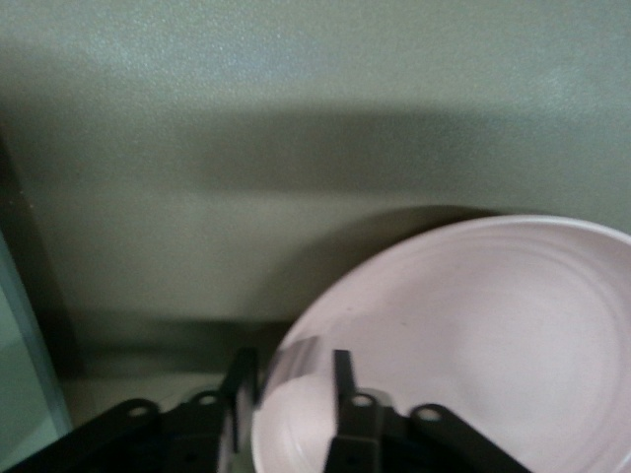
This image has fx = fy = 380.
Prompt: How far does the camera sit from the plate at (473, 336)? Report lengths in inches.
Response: 6.4 in

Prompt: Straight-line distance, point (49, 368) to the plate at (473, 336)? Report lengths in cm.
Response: 17.6 cm

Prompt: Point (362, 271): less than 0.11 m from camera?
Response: no

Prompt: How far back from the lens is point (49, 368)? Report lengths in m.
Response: 0.154 m

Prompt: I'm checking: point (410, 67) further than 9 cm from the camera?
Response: yes

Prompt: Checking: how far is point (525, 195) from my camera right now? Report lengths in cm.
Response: 15.6 cm

